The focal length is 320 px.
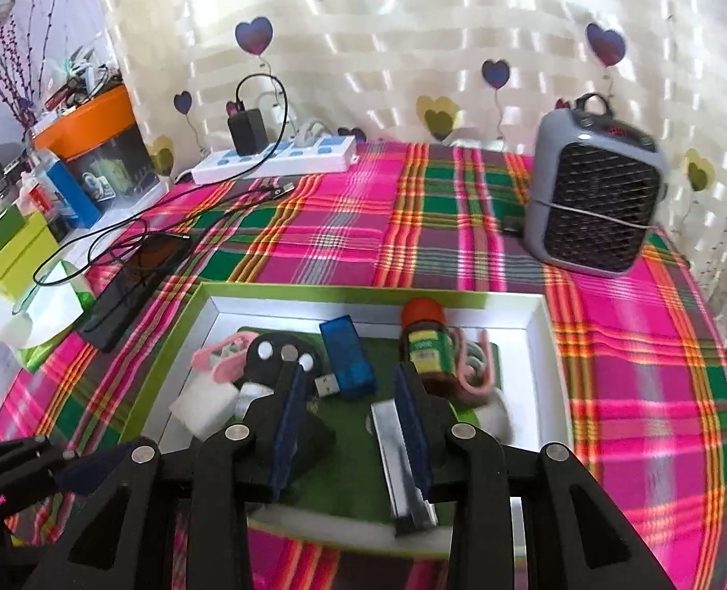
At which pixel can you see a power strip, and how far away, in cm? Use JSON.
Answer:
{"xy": [276, 157], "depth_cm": 39.6}

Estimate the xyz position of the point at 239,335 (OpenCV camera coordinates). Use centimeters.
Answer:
(-8.0, 2.6, 19.6)

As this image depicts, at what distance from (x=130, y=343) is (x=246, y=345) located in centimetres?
13.7

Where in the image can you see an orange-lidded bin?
(88, 118)

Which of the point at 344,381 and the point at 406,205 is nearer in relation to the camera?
the point at 344,381

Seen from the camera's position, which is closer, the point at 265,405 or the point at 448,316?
the point at 265,405

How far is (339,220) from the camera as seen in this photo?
0.31 metres

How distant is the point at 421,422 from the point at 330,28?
464mm

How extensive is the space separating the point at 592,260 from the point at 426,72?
0.33 m

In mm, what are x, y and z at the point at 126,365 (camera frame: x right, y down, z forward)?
(-197, 61, 210)

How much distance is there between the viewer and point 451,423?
0.08 metres

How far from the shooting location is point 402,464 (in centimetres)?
14.6

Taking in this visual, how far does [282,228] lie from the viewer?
1.009 feet

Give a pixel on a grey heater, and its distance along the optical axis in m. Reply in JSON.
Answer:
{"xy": [593, 201], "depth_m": 0.183}

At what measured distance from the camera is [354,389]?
0.18m

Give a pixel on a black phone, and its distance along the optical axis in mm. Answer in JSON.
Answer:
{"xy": [135, 295], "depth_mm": 258}

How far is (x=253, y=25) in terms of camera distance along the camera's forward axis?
321mm

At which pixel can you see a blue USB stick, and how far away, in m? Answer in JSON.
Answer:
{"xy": [348, 358], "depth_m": 0.186}

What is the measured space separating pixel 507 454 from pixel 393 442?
0.301ft

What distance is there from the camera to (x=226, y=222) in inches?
13.39

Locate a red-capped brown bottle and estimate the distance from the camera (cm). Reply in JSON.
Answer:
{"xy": [426, 348], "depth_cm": 16.7}

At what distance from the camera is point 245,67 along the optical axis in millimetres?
384
